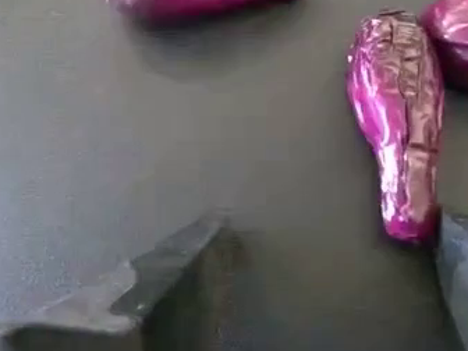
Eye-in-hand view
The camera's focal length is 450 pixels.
I'm about to grab the wrinkled eggplant. How wide is it (cm)? Tell me briefly.
I'd put it at 1.9 cm.
Estimate the physical length of the wrinkled eggplant from the picture. (Unit: cm) Tell me briefly.
I make the wrinkled eggplant about 5.8 cm.
